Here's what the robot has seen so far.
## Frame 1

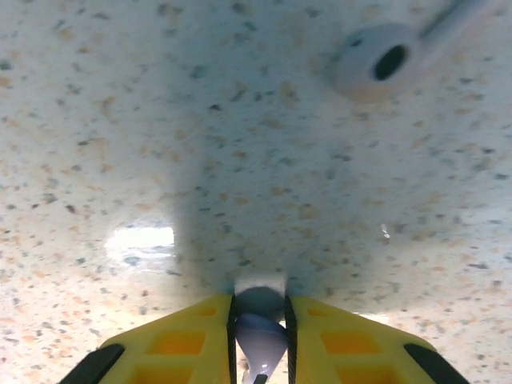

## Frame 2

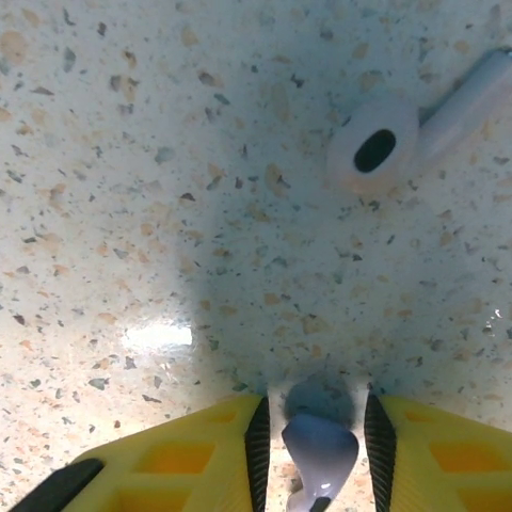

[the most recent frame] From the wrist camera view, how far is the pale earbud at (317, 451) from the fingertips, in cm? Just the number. 0.8
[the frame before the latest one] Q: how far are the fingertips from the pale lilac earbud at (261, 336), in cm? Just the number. 0.8
